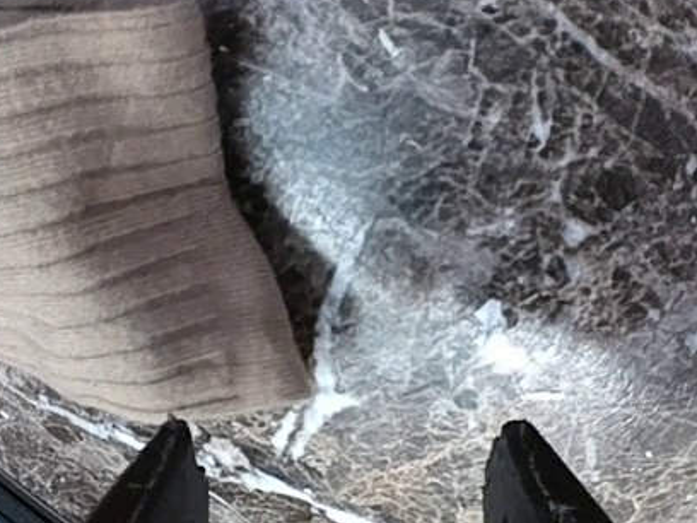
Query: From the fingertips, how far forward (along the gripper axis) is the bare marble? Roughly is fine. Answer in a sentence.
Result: That'd be 5 cm.
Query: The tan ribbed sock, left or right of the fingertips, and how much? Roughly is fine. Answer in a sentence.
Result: That's 6 cm to the left.
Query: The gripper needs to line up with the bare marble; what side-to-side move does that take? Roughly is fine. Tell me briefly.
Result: 4 cm to the right, roughly.
